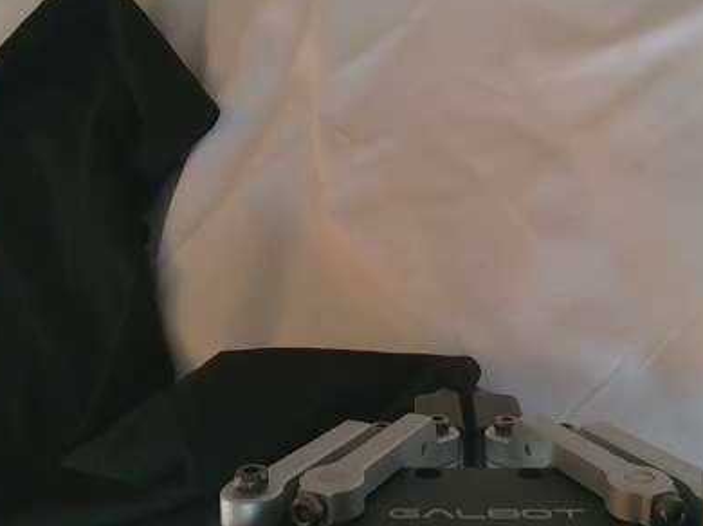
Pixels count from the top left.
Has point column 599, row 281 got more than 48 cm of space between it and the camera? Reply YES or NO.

NO

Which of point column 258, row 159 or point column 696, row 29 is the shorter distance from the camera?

point column 696, row 29

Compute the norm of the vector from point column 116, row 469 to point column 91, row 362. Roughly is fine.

about 8 cm

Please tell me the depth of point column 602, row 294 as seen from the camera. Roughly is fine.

about 25 cm

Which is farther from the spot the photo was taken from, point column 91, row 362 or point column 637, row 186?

point column 91, row 362

